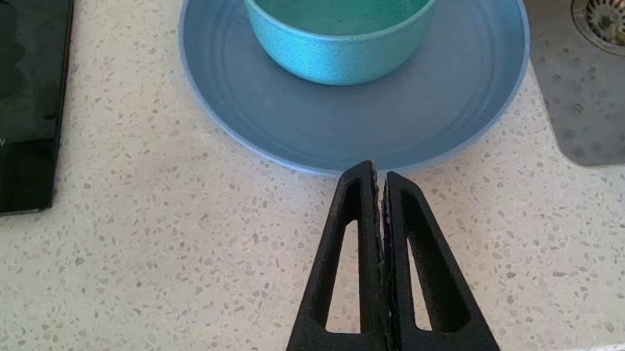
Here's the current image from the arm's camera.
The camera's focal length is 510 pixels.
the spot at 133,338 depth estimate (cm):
25.8
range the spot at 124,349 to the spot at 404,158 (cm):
17.8
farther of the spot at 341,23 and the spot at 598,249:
spot at 341,23
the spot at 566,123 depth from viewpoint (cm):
31.1
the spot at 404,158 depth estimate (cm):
27.8
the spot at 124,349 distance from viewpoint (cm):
25.6
